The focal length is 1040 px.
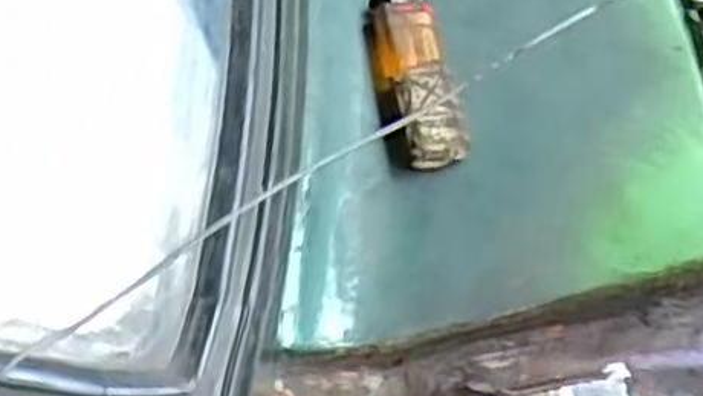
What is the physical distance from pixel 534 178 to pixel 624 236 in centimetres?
3.8

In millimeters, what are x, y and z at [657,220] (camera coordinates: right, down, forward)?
(108, 8, 360)

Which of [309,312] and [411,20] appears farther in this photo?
[411,20]

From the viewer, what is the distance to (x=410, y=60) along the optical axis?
0.380 metres

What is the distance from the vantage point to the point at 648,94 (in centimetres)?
38.2

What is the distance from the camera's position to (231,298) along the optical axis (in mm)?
323

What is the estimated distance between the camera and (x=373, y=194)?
1.181 feet

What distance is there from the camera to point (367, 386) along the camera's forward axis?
354 mm

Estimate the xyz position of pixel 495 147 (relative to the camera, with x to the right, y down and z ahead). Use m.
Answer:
(0.052, -0.018, 0.373)

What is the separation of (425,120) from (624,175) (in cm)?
7.5

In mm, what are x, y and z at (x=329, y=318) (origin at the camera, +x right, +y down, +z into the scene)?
(-7, 39, 336)

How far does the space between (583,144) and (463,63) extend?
54mm

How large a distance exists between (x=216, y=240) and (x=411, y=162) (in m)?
0.076

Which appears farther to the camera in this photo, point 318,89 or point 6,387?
point 318,89

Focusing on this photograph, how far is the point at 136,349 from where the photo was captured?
31.0 centimetres

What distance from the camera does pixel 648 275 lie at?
35.2 cm

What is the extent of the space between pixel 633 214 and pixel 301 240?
11.7 cm

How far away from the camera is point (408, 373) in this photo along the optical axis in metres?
0.360

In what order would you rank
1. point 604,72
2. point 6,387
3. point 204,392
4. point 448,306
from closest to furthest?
point 6,387 → point 204,392 → point 448,306 → point 604,72

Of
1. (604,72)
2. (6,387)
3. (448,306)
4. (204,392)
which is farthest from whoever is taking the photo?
(604,72)

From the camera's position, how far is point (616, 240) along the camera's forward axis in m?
0.357

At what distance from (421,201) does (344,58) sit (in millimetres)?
62

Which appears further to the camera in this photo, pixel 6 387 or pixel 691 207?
pixel 691 207
